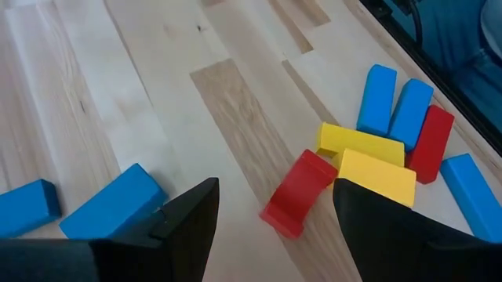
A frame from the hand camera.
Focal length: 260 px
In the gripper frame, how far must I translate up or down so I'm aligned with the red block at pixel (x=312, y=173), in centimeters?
In the tool frame, the vertical correction needed to align with the red block at pixel (x=312, y=173) is 3.4 cm down.
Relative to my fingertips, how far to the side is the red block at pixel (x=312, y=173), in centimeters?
Compared with the fingertips, the red block at pixel (x=312, y=173) sits off to the side by 3.5 cm to the right.
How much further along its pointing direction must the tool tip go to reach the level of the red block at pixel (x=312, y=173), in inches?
The remaining forward travel before the fingers are even with the red block at pixel (x=312, y=173) is 3.2 in.
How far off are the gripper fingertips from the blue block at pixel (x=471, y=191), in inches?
The straight-line distance between the gripper tips and the blue block at pixel (x=471, y=191) is 8.0 in.
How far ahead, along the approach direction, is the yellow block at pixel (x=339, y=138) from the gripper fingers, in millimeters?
The yellow block at pixel (x=339, y=138) lies ahead of the gripper tips, along the gripper axis, by 111 mm.
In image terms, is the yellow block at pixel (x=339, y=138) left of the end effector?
No
